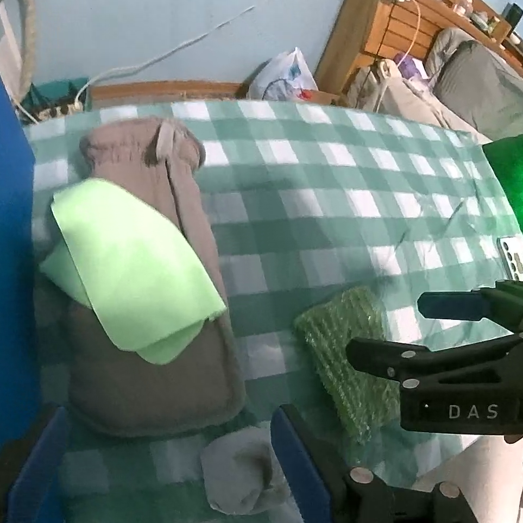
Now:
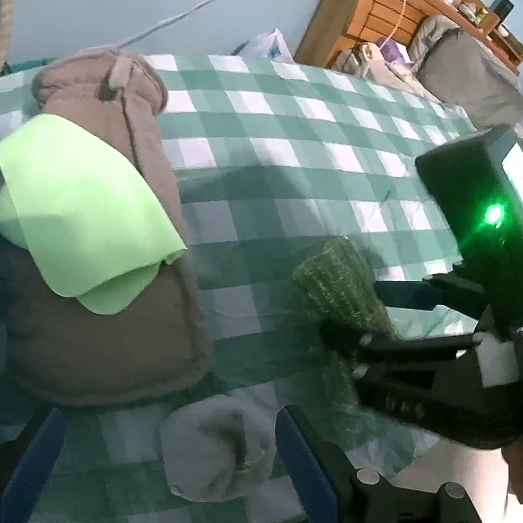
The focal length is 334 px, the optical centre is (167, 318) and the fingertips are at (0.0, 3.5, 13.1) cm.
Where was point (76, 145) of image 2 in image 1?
[128, 211]
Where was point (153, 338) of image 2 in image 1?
[197, 382]
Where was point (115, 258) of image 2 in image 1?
[168, 318]
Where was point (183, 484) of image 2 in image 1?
[220, 500]
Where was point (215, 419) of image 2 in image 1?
[247, 448]
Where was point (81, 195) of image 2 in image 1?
[136, 261]
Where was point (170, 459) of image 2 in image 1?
[209, 480]
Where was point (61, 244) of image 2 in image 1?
[120, 305]
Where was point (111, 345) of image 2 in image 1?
[161, 387]
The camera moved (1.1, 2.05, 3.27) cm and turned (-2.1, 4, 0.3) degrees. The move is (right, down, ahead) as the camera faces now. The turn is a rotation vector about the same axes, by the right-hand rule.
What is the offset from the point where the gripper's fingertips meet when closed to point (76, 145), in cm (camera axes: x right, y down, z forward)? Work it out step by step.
Match in image 1: (128, 211)
Lens distortion: too large to triangulate
Estimated depth ≈ 15.2 cm
Right of the camera ≈ -4.7 cm
Down from the camera ≈ -9.0 cm
Offset = (right, down, depth) - fingertips = (-4.7, -9.0, 15.2) - (0.0, 3.5, 13.1) = (-4.7, -12.5, 2.1) cm
Between the fingers? no
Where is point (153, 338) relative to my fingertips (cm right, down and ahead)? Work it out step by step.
Match in image 1: (197, 382)
Lens distortion: small
With the camera's turn undone = (197, 382) rotated by (2.1, -4, -0.3) degrees = (174, 369)
Parallax in y = 369 - 338 = 31 px
Pixels from centre = 369 - 318 = 51 px
Depth = (focal length × move down - pixels from centre × move ahead) / parallax = (334 × 2.05 - 51 × 3.27) / 31 = (684.7 - 166.77) / 31 = 517.93 / 31 = 16.7 cm
Right of the camera = (x - centre x) × depth / focal length = (153 - 167) × 16.7 / 334 = -0.7 cm
Down from the camera = (y - centre y) × depth / focal length = (338 - 318) × 16.7 / 334 = 1.0 cm
Offset = (right, down, depth) - fingertips = (-0.7, 1.0, 16.7) - (0.0, 3.5, 13.1) = (-0.7, -2.5, 3.6) cm
Between the fingers? no
